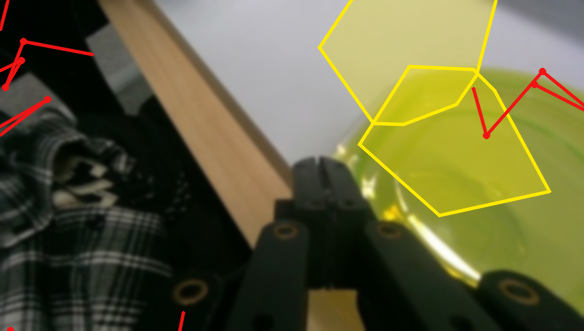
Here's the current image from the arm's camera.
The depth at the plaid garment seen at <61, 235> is 8.4 inches.
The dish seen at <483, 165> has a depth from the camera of 6.6 inches.
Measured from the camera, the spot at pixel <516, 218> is 5.9 inches away.
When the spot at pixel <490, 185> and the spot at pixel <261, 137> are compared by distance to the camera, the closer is the spot at pixel <490, 185>.
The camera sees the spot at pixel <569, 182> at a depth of 6.1 inches.
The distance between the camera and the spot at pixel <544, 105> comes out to 6.9 inches.
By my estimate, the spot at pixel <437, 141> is 7.0 inches from the camera.
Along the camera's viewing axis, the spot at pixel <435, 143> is 7.0 inches out.
